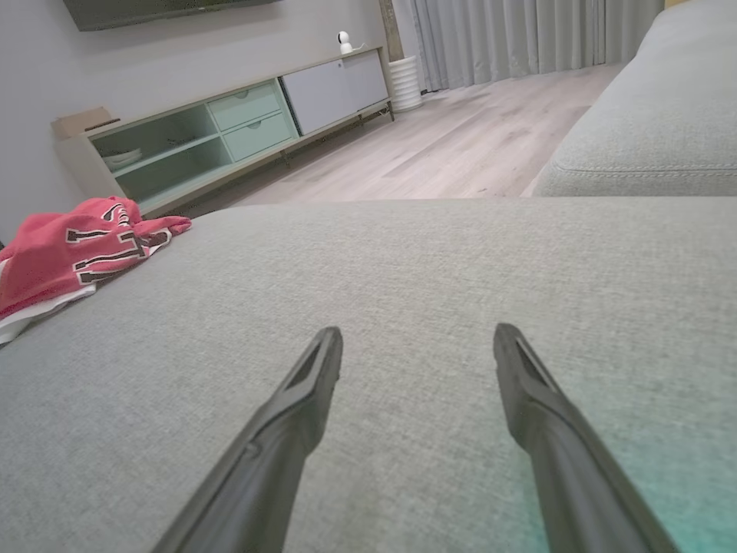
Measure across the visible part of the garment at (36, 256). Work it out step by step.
True size ≈ 7.4 cm
Opposite edges: (19, 227), (66, 305)
Apparent size = sqrt((66 - 19)^2 + (305 - 227)^2) = 91 px
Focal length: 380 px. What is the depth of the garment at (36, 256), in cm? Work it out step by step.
Distance = focal length * true size / apparent size = 380 * 7.4 / 91 = 30.9 cm
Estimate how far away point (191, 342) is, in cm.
19.3
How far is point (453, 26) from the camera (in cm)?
322.0
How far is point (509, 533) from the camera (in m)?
0.086
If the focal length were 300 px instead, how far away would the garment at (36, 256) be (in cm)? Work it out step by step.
Distance = focal length * true size / apparent size = 300 * 7.4 / 91 = 24.4 cm
